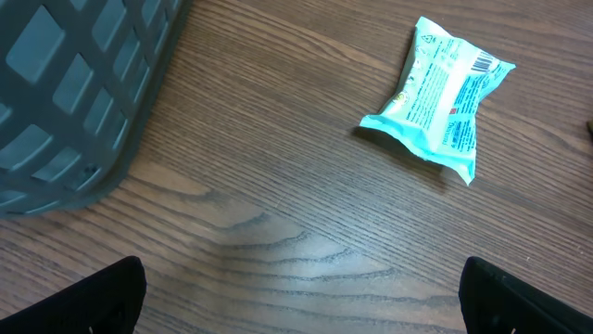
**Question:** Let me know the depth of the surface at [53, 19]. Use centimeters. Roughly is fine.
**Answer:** I'd say 10 cm.

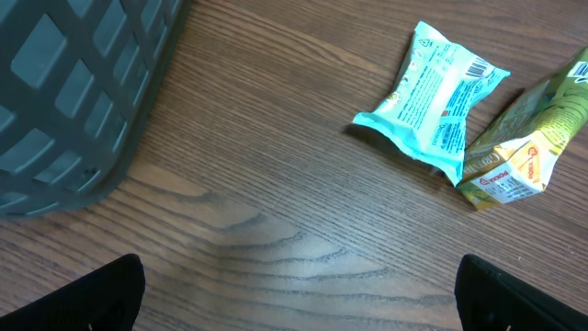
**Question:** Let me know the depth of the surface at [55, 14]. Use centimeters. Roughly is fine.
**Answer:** I'd say 10 cm.

